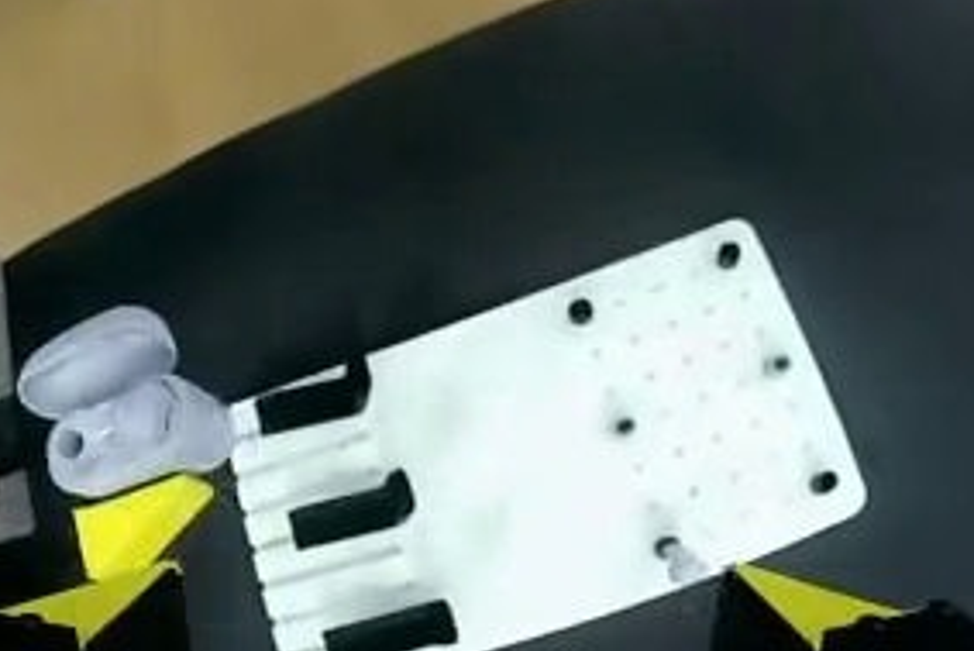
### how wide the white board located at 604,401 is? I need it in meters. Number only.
0.160

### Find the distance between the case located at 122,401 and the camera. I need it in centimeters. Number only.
17.7

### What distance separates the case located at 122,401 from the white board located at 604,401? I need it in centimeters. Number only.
22.9

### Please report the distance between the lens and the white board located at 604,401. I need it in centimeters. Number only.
34.5

